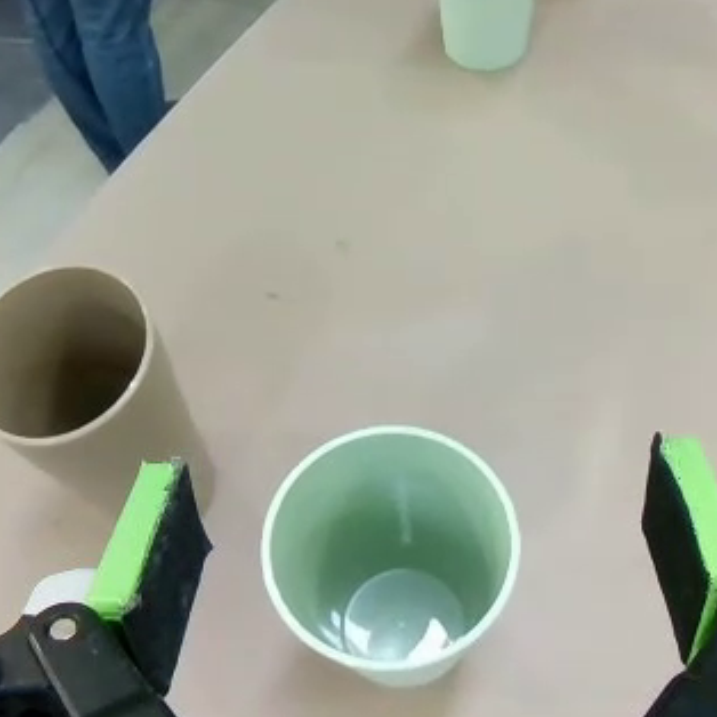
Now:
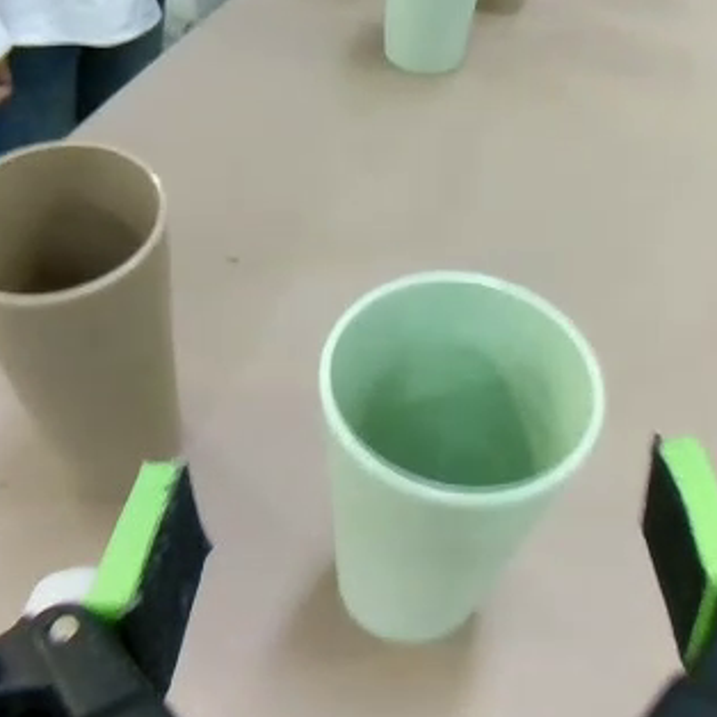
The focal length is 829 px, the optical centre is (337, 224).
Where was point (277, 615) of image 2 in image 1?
[283, 651]
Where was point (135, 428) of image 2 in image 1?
hidden
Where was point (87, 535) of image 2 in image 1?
hidden
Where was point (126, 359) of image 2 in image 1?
[131, 461]
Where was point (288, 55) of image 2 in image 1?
[346, 53]
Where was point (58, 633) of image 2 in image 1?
on the gripper
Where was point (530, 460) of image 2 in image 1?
[484, 571]
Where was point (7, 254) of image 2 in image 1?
[32, 353]
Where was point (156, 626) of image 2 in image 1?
on the gripper
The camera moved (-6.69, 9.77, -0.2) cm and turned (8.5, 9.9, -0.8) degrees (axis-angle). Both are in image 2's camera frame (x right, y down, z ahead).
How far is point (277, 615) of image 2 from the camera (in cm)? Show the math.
Same point in image 1: (283, 651)
Lens distortion: too large to triangulate
Depth by eye: about 34.1 cm
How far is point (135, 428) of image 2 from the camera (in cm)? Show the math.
Same point in image 1: hidden, so can't triangulate
Depth by eye: about 34.1 cm
